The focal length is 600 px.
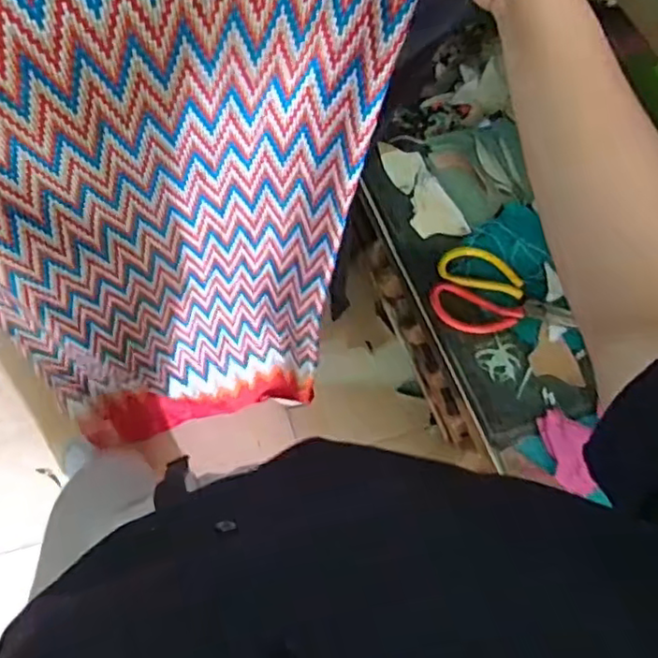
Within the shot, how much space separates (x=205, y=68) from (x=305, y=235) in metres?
0.347

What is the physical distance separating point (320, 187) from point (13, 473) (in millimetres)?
949

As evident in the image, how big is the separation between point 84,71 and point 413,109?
58.8cm

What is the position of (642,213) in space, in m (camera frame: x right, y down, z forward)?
(0.154, -0.063, 0.339)

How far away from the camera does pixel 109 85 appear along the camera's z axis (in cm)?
41.9

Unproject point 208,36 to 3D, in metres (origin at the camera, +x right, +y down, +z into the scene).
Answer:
(-0.089, -0.217, 0.410)

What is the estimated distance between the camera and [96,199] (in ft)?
1.905

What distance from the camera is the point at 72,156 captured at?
489 millimetres

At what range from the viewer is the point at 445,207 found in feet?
2.775

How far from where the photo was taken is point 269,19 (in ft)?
1.367

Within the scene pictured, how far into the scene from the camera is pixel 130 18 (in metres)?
0.364

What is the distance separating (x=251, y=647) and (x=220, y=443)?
0.987 meters

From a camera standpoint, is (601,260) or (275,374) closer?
(601,260)

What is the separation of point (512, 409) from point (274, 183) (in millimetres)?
394

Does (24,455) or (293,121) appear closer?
(293,121)

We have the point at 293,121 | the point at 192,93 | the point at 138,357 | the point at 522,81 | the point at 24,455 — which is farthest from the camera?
the point at 24,455

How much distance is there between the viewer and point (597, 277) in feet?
1.218

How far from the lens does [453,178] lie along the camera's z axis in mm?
857

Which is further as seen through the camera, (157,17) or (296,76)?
(296,76)

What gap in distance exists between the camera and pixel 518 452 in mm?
807

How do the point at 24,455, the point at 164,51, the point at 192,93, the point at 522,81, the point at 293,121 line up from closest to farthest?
1. the point at 522,81
2. the point at 164,51
3. the point at 192,93
4. the point at 293,121
5. the point at 24,455

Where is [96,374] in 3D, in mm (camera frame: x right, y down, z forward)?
(-419, 80, 1046)

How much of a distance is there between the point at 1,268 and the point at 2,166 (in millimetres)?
144
